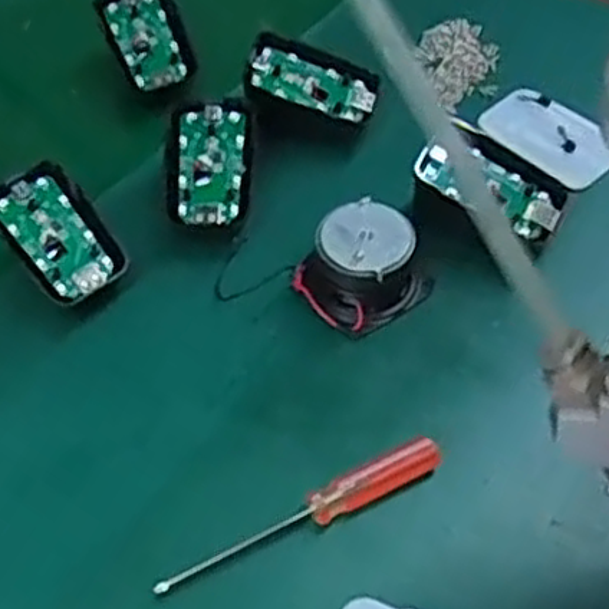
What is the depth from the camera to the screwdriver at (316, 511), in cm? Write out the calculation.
Edges: (151, 592), (440, 448)
Real size across the view ~ 13.0 cm
Size in the image = sqrt((440 - 151)**2 + (592 - 448)**2) = 323 px
Focal length ~ 950 px
Depth = focal length * real size / size in the image = 950 * 13.0 / 323 = 38.2 cm
